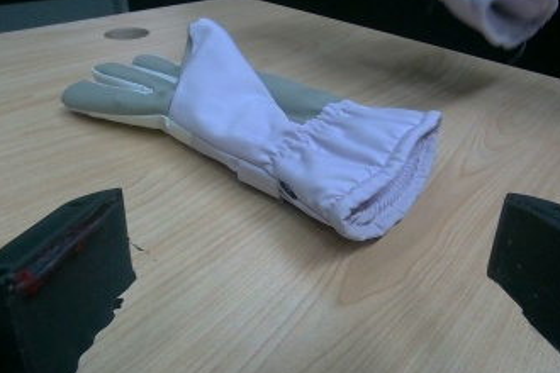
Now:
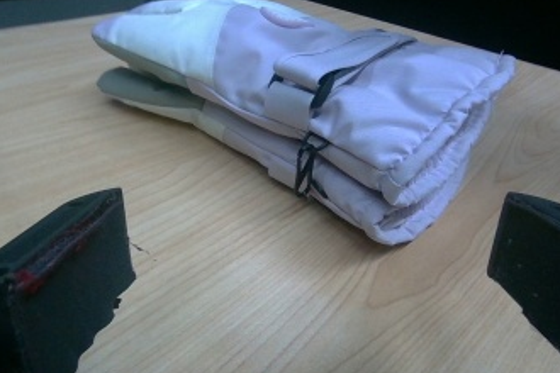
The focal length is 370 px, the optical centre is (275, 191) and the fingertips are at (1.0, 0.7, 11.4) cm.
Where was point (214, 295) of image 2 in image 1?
[195, 295]
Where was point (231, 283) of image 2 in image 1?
[210, 283]
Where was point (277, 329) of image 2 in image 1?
[250, 332]
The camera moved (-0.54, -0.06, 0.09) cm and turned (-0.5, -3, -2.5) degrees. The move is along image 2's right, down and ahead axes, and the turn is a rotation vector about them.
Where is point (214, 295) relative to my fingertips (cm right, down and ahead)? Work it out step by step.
Same point in image 1: (195, 295)
Lens distortion: small, but there's too little parallax to triangulate reliably
Estimated depth ≈ 14.7 cm
Right of the camera = (x − centre x) × depth ÷ focal length = (214 − 275) × 14.7 ÷ 370 = -2.4 cm
Down from the camera = (y − centre y) × depth ÷ focal length = (295 − 191) × 14.7 ÷ 370 = 4.1 cm
Offset = (right, down, depth) − fingertips = (-2.4, 4.1, 14.7) − (1.0, 0.7, 11.4) = (-3.4, 3.4, 3.3) cm
If I closed now, would that point be between the fingertips? no
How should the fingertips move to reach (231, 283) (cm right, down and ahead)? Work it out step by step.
Same point in image 1: (210, 283)
Lens distortion: small
Without the rotation = (210, 283) rotated by (0.5, 3, 2.5) degrees = (226, 276)
Disparity in y = 276 − 283 = -7 px, too small to triangulate
Estimated depth ≈ 15.2 cm
Right of the camera = (x − centre x) × depth ÷ focal length = (231 − 275) × 15.2 ÷ 370 = -1.8 cm
Down from the camera = (y − centre y) × depth ÷ focal length = (283 − 191) × 15.2 ÷ 370 = 3.8 cm
Offset = (right, down, depth) − fingertips = (-1.8, 3.8, 15.2) − (1.0, 0.7, 11.4) = (-2.8, 3.1, 3.8) cm
If I closed now, would that point be between the fingertips? no
